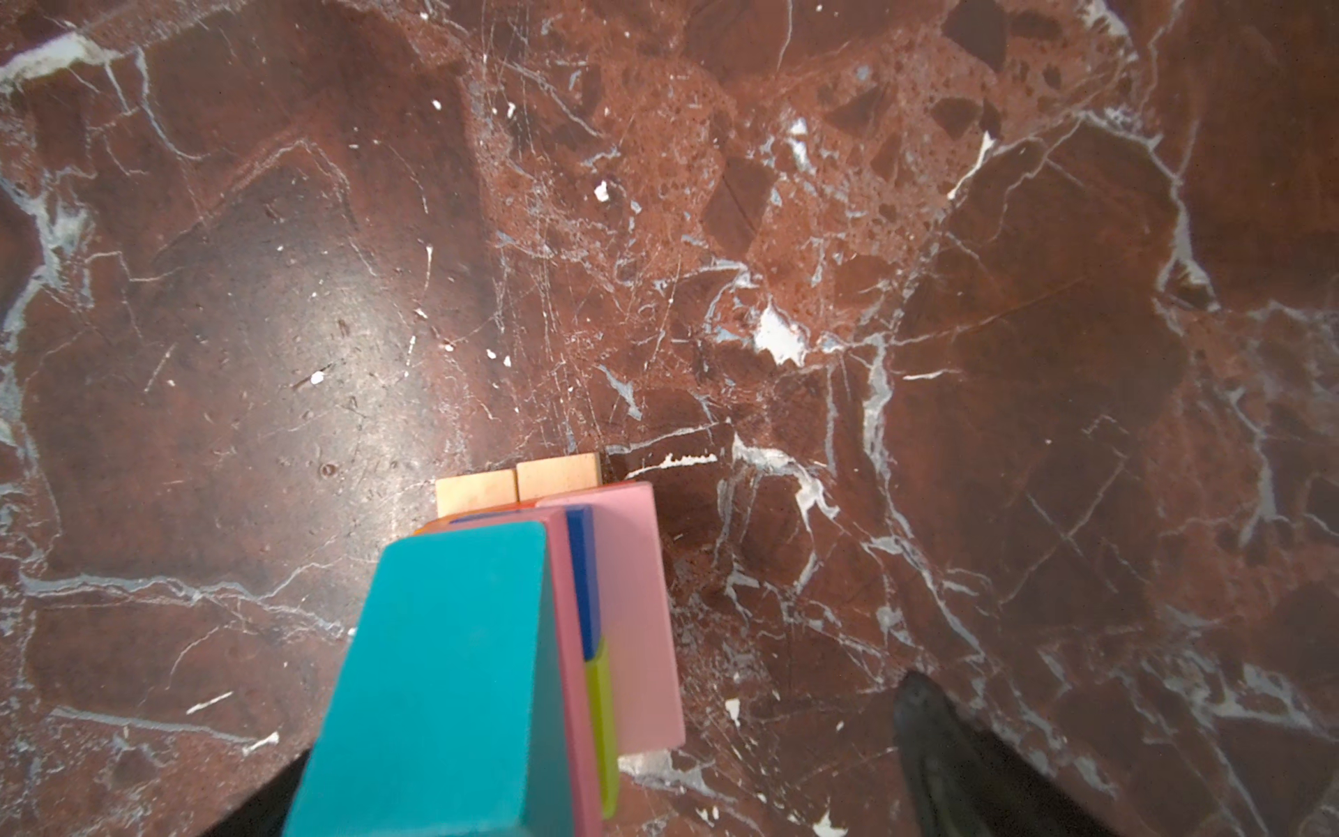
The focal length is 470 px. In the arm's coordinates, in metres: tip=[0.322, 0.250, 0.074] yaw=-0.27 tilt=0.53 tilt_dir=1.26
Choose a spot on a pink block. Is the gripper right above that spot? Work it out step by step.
Pink block: pixel (637, 616)
Going straight down, the gripper lands at: (646, 646)
Gap right in the picture ≈ -0.003 m
Gap up in the picture ≈ 0.006 m
Picture right, in the arm's axes = (cos(yaw), sin(yaw)) = (cos(-0.27), sin(-0.27)) = (0.964, -0.267)
Picture up, in the arm's axes = (-sin(yaw), cos(yaw)) = (0.267, 0.964)
Move = gap right · picture right + gap up · picture up = -0.003 · (0.964, -0.267) + 0.006 · (0.267, 0.964) = (-0.001, 0.007) m
Target = tip + move = (0.322, 0.250) + (-0.001, 0.007) = (0.321, 0.257) m
Distance to move = √((-0.001)² + 0.007²) = 0.007 m
Lined up (within 0.02 m)? 0.007 < 0.02, so yes
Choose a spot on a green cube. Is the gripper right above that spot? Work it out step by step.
Green cube: pixel (602, 724)
Going straight down, the gripper lands at: (646, 646)
Gap right in the picture ≈ -0.011 m
Gap up in the picture ≈ -0.010 m
Picture right, in the arm's axes = (cos(yaw), sin(yaw)) = (cos(-0.27), sin(-0.27)) = (0.964, -0.267)
Picture up, in the arm's axes = (-sin(yaw), cos(yaw)) = (0.267, 0.964)
Move = gap right · picture right + gap up · picture up = -0.011 · (0.964, -0.267) + (-0.010) · (0.267, 0.964) = (-0.013, -0.007) m
Target = tip + move = (0.322, 0.250) + (-0.013, -0.007) = (0.309, 0.243) m
Distance to move = √((-0.013)² + (-0.007)²) = 0.015 m
Lined up (within 0.02 m)? 0.015 < 0.02, so yes
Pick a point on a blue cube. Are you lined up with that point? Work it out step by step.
Blue cube: pixel (583, 572)
Going straight down, the gripper lands at: (646, 646)
Gap right in the picture ≈ -0.015 m
Gap up in the picture ≈ 0.019 m
Picture right, in the arm's axes = (cos(yaw), sin(yaw)) = (cos(-0.27), sin(-0.27)) = (0.964, -0.267)
Picture up, in the arm's axes = (-sin(yaw), cos(yaw)) = (0.267, 0.964)
Move = gap right · picture right + gap up · picture up = -0.015 · (0.964, -0.267) + 0.019 · (0.267, 0.964) = (-0.009, 0.022) m
Target = tip + move = (0.322, 0.250) + (-0.009, 0.022) = (0.313, 0.272) m
Distance to move = √((-0.009)² + 0.022²) = 0.024 m
Lined up (within 0.02 m)? 0.024 ≥ 0.02, so no
